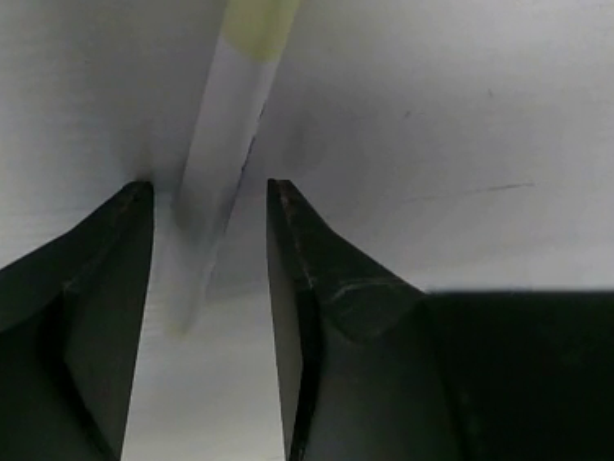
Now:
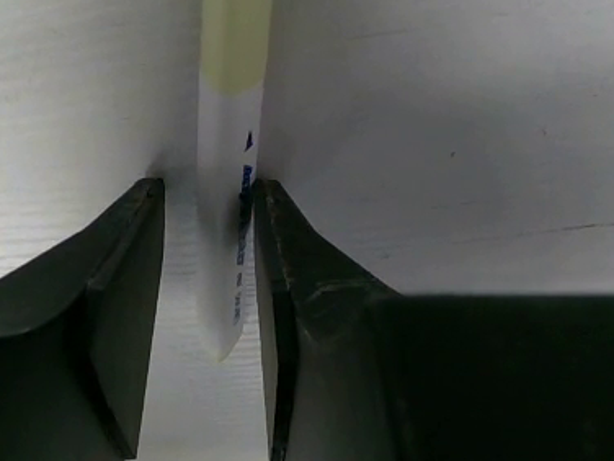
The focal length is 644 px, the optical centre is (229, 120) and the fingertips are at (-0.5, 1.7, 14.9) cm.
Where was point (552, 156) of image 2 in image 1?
[495, 118]
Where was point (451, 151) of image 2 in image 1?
[406, 110]
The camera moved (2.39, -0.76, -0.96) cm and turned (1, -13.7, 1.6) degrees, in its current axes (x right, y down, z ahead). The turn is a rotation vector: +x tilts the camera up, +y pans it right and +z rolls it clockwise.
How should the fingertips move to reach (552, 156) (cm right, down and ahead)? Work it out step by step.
Match in image 1: (495, 118)
Lens distortion: small
Corrected for the turn = (495, 118) rotated by (-1, 13.7, -1.6) degrees = (699, 119)
Parallax in x = 699 − 552 = 147 px
Pixels from centre = 699 − 229 = 470 px
Depth = (focal length × move right − pixels from centre × move ahead) / parallax = (644 × 2.39 − 470 × (-0.96)) / 147 = (1539.16 − (-451.2)) / 147 = 1990.36 / 147 = 13.5 cm
Right of the camera = (x − centre x) × depth / focal length = (552 − 229) × 13.5 / 644 = 6.8 cm
Down from the camera = (y − centre y) × depth / focal length = (156 − 120) × 13.5 / 644 = 0.8 cm
From the fingertips = (right, down, depth) − fingertips = (6.8, 0.8, 13.5) − (-0.5, 1.7, 14.9) = (7.3, -0.9, -1.4) cm
If I closed now, would that point be between the fingertips? no
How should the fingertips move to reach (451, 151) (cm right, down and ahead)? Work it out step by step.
Match in image 1: (406, 110)
Lens distortion: small
Corrected for the turn = (406, 110) rotated by (-1, 13.7, -1.6) degrees = (587, 113)
Parallax in x = 587 − 451 = 136 px
Pixels from centre = 587 − 229 = 358 px
Depth = (focal length × move right − pixels from centre × move ahead) / parallax = (644 × 2.39 − 358 × (-0.96)) / 136 = (1539.16 − (-343.68)) / 136 = 1882.84 / 136 = 13.8 cm
Right of the camera = (x − centre x) × depth / focal length = (451 − 229) × 13.8 / 644 = 4.8 cm
Down from the camera = (y − centre y) × depth / focal length = (151 − 120) × 13.8 / 644 = 0.7 cm
From the fingertips = (right, down, depth) − fingertips = (4.8, 0.7, 13.8) − (-0.5, 1.7, 14.9) = (5.3, -1.0, -1.1) cm
If I closed now, would that point be between the fingertips? no
